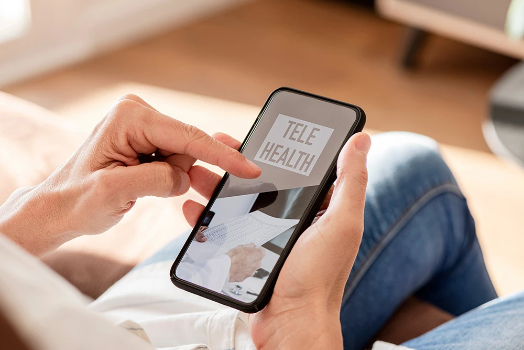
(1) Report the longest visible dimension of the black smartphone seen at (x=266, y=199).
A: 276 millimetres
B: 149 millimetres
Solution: B
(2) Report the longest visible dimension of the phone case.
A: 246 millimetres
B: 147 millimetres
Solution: B
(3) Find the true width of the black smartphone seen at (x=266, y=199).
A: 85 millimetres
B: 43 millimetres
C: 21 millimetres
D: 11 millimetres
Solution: A
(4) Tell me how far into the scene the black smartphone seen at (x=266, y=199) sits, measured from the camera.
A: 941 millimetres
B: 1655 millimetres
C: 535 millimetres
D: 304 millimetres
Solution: C
